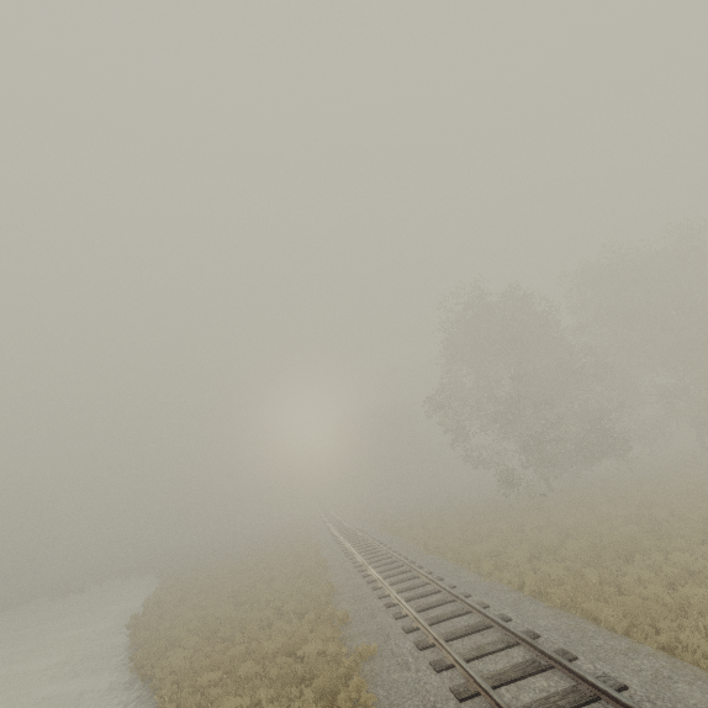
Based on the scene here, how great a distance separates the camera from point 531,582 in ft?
41.8

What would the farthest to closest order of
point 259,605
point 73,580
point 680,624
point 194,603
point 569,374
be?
point 73,580, point 569,374, point 194,603, point 259,605, point 680,624

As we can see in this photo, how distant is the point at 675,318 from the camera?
2999cm

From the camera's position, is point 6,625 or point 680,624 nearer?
point 680,624

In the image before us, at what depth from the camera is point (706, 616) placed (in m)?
7.89

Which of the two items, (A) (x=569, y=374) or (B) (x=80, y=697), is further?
(A) (x=569, y=374)

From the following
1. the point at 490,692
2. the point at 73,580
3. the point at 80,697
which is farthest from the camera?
the point at 73,580

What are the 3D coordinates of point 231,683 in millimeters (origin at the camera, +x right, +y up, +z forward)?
(-3184, -8625, 9905)

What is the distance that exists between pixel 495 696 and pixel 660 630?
4.97m

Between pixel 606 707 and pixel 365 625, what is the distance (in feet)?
24.9

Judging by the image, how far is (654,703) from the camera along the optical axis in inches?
226

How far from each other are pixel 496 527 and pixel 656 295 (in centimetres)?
2676

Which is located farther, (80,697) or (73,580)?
(73,580)

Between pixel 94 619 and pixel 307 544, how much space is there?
15.5m

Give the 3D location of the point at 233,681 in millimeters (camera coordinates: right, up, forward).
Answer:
(-3134, -8600, 9953)
